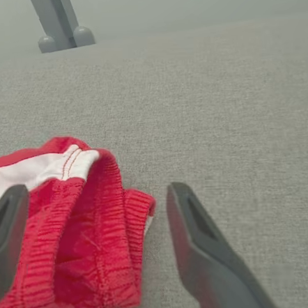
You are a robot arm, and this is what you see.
Estimate the distance between the camera and the garment at [93, 248]. Answer: 0.181 metres.
Tell me how far it is between the garment at [93, 248] and the point at [43, 128]. Answer: 0.144 metres.
Need the closer of the point at [78, 263] and the point at [201, 107] to the camera. Answer: The point at [78, 263].
Distance of the point at [97, 133] relative to the point at [41, 74]? Answer: 0.135 metres.
